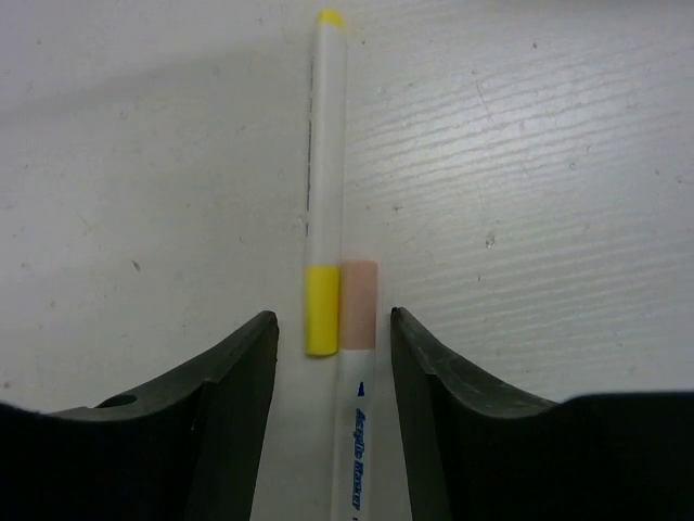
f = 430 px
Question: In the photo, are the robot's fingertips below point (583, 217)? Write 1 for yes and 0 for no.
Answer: 1

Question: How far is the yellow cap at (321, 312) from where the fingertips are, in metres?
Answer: 0.005 metres

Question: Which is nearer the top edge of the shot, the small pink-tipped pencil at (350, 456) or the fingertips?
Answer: the fingertips

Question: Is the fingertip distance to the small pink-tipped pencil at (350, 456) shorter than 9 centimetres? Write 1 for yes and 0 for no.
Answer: 1

